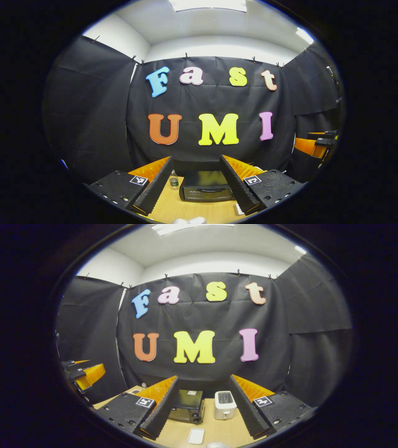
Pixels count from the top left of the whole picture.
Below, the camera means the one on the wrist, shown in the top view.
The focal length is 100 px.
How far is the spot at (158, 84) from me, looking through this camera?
86.2 centimeters
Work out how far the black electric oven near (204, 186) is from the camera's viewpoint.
34.2 centimeters
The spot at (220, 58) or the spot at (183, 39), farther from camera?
The spot at (183, 39)
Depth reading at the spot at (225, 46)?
120.9 centimeters
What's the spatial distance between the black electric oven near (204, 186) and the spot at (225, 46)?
189.5 centimeters
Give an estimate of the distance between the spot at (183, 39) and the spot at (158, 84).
143.8 centimeters
